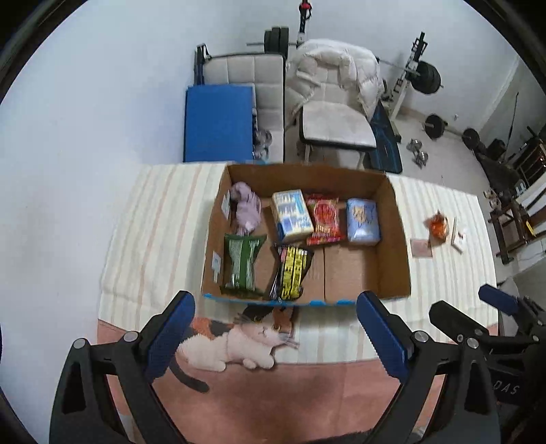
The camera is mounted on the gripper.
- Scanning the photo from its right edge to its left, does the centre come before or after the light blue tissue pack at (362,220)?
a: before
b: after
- b
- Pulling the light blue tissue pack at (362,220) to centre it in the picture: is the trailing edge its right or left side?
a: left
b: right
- b
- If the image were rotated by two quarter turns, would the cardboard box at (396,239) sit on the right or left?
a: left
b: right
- a
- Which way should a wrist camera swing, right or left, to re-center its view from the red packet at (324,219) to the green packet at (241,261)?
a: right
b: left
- b
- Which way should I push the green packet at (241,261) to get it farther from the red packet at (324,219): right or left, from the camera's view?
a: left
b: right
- a
